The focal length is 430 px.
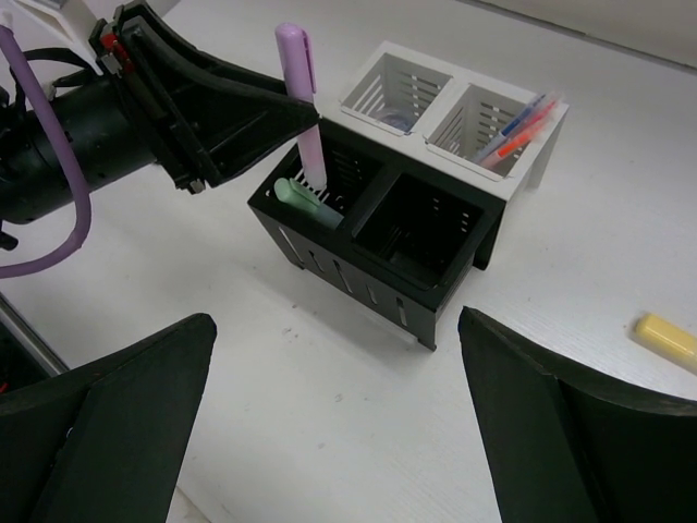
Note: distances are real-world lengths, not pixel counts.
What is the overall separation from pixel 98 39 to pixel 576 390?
0.868ft

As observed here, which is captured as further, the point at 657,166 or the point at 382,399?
the point at 657,166

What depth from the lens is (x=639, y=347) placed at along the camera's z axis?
39.0cm

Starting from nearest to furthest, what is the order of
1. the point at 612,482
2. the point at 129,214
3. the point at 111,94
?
1. the point at 612,482
2. the point at 111,94
3. the point at 129,214

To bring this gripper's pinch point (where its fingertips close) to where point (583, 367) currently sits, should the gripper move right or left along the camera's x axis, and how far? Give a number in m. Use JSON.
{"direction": "right", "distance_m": 0.055}

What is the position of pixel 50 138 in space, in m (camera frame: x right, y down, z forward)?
(-0.148, -0.062, 0.210)

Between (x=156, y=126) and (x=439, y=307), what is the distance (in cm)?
21.8

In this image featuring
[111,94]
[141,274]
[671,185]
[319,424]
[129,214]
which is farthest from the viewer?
[129,214]

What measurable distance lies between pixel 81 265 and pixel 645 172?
2.199 feet

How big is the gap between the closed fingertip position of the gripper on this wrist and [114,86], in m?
0.186

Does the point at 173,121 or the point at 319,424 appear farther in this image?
the point at 319,424

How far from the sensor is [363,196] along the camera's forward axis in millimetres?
353

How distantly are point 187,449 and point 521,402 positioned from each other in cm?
41.3

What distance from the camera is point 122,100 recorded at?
23.2cm

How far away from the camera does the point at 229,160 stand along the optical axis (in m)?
0.280

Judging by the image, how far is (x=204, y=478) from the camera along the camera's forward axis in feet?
1.346

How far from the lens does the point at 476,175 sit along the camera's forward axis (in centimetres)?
34.4

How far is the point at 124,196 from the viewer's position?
1.877 ft

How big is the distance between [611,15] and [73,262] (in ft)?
2.440

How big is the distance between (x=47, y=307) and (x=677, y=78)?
0.802 m

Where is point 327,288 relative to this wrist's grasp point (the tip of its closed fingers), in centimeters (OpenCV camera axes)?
(-2.0, 0.6, 31.9)

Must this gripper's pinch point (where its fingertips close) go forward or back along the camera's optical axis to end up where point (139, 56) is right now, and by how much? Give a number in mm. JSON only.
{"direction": "forward", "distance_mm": 72}

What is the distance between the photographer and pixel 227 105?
0.256 m

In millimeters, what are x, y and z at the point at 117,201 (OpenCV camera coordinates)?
(-312, -85, 571)

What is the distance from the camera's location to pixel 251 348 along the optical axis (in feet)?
1.493

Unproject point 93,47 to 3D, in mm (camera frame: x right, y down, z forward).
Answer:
(-134, -113, 221)

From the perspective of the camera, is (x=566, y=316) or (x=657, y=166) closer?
(x=566, y=316)
